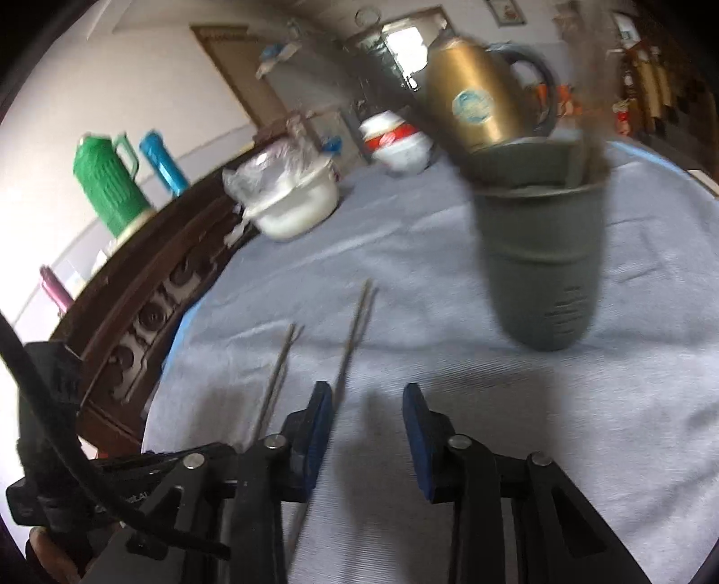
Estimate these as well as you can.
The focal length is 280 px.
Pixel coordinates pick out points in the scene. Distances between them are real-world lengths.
Point x=355, y=472 lies at a distance from point x=269, y=458 of about 92 mm.
Point x=264, y=370 has a depth from the camera of 245 mm.
The z-distance from the camera to point x=355, y=472 is 143 mm.
The range from the camera to point x=471, y=105 is 268 mm.
From point x=280, y=97 to point x=264, y=370 it is 3125 mm.
Measured from the camera, point x=280, y=97 is 2136 mm away.
